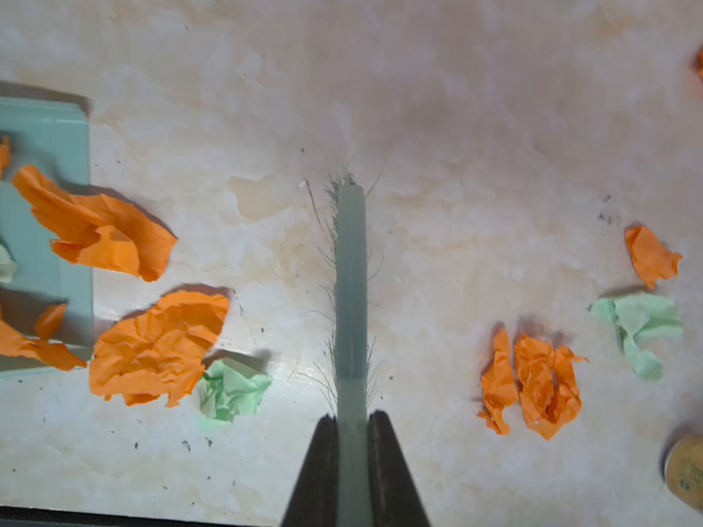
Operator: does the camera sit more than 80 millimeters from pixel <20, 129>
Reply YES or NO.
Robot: YES
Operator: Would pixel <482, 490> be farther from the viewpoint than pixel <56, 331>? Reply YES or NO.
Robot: YES
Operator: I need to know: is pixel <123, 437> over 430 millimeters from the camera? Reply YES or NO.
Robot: NO
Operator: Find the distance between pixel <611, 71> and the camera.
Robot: About 286 millimeters
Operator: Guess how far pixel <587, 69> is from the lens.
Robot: About 281 millimeters
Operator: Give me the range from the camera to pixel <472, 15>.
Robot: About 249 millimeters
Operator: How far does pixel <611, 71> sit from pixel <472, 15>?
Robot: About 136 millimeters
